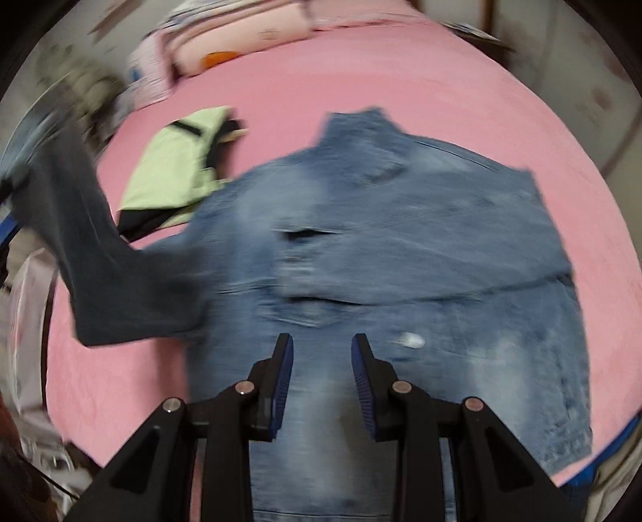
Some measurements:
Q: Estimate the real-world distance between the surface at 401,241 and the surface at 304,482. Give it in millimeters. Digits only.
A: 313
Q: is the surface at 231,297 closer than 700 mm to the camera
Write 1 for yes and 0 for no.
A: 1
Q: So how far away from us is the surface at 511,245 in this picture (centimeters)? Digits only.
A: 26.2
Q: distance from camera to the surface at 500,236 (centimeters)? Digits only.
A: 27.1
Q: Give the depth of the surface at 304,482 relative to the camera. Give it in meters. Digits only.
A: 0.203
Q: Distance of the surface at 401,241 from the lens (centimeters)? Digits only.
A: 29.8
